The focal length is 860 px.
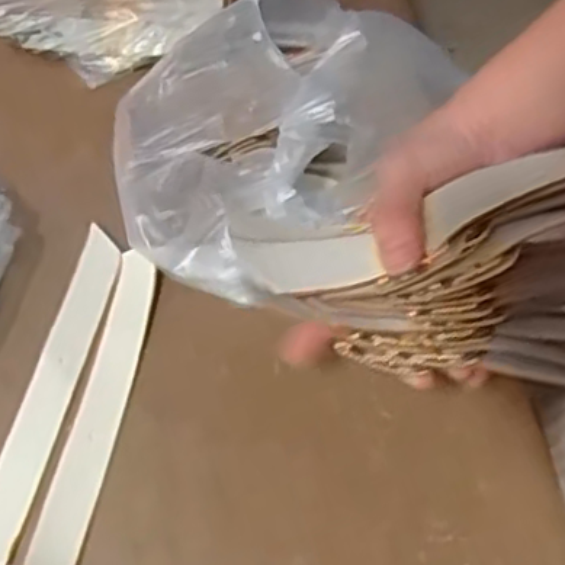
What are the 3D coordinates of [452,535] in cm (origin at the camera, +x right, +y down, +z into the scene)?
(9.9, 14.8, 55.9)

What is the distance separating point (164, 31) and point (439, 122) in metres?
0.310

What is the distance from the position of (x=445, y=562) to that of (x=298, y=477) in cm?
9.6

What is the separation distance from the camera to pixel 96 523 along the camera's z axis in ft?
1.745

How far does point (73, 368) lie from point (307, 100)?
23.3cm

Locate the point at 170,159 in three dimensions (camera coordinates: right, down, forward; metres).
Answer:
(-0.075, -0.083, 0.561)

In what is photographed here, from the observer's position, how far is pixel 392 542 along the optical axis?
21.80 inches

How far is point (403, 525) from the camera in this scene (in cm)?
55.9

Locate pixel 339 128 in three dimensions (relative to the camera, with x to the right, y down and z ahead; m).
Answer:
(0.035, -0.098, 0.543)

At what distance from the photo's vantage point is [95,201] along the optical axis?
62.8 centimetres

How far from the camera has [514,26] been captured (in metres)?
1.685

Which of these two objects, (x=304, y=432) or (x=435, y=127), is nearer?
(x=435, y=127)

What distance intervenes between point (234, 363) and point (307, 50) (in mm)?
241

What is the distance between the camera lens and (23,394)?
22.60 inches

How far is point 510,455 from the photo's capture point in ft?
1.912

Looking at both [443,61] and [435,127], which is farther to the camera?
[443,61]

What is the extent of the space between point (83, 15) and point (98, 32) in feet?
0.067

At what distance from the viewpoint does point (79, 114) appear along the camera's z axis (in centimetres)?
67.1

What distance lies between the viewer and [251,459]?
1.839ft

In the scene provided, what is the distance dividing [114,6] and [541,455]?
45.5 centimetres
